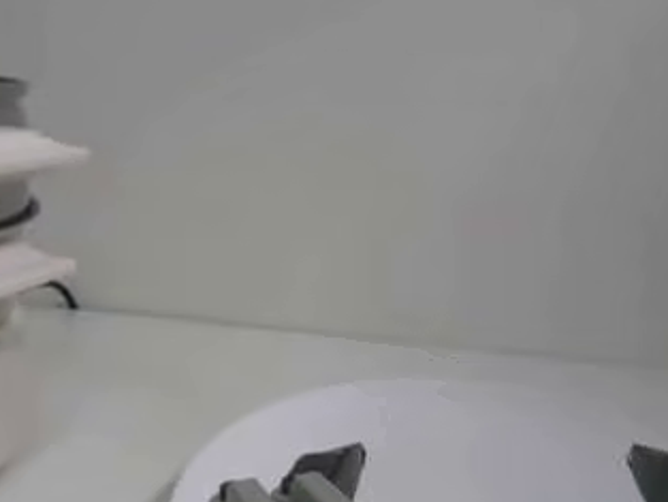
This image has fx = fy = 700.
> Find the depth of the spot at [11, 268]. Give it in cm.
38.5cm
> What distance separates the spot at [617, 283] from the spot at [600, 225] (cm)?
6.1cm
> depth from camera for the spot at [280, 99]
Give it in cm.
66.4cm
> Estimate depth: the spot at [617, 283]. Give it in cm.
65.1cm
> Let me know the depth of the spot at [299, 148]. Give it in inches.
26.4in
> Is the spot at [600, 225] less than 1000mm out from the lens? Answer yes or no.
yes
